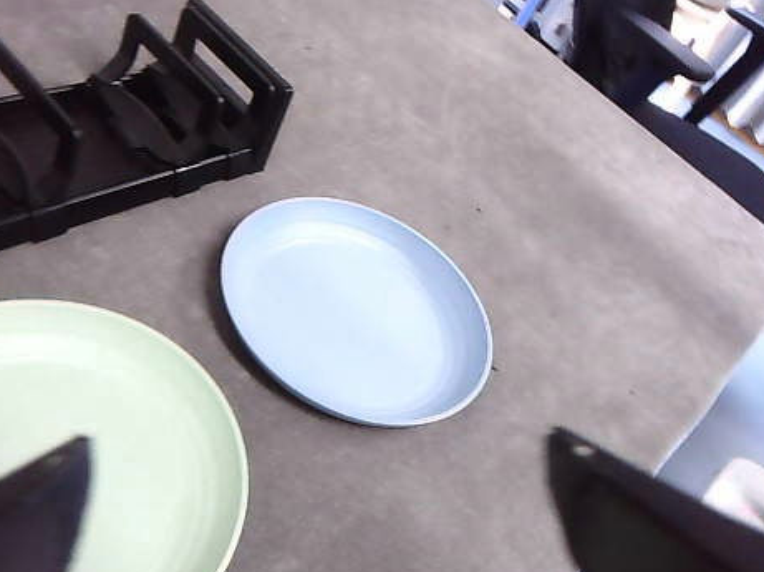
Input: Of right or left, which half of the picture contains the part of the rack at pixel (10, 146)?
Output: left
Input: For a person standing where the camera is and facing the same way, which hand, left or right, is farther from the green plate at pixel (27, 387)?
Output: right
